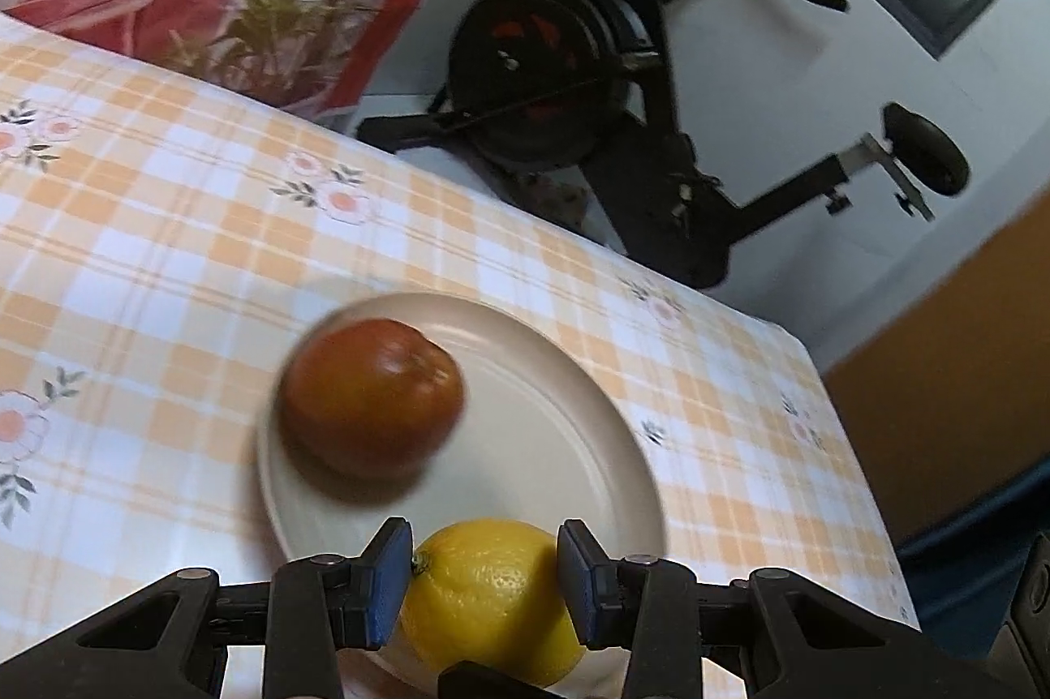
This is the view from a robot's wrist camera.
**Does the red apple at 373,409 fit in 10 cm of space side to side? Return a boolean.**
True

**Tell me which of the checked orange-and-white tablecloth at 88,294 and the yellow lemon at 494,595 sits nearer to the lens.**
The yellow lemon is in front.

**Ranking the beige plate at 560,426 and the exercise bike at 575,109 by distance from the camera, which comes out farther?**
The exercise bike, it's more distant.

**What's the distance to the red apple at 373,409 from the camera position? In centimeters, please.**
20.8 cm.

